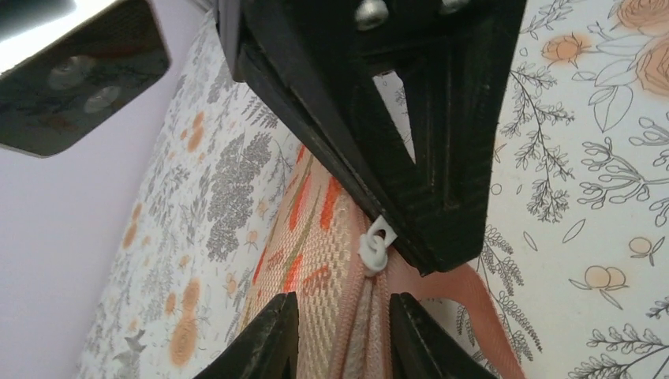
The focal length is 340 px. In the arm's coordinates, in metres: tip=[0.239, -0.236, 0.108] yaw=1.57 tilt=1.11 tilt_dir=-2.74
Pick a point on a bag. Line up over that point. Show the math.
Bag: pixel (328, 260)
Going straight down, the gripper lands at: (342, 312)
Offset right in the picture: about 0.001 m
Offset up in the picture: about 0.013 m
Picture right, in the arm's axes = (cos(yaw), sin(yaw)) = (cos(1.57), sin(1.57)) = (0.001, 1.000)
Picture up, in the arm's axes = (-sin(yaw), cos(yaw)) = (-1.000, 0.001)
Move = offset right * picture right + offset up * picture up = 0.001 * (0.001, 1.000) + 0.013 * (-1.000, 0.001) = (-0.013, 0.001) m
New position = tip + move = (0.239, -0.236) + (-0.013, 0.001) = (0.226, -0.235) m
Length of the move = sqrt((-0.013)^2 + 0.001^2) = 0.013 m
Lined up to begin with (within 0.02 m)? 0.013 < 0.02, so yes
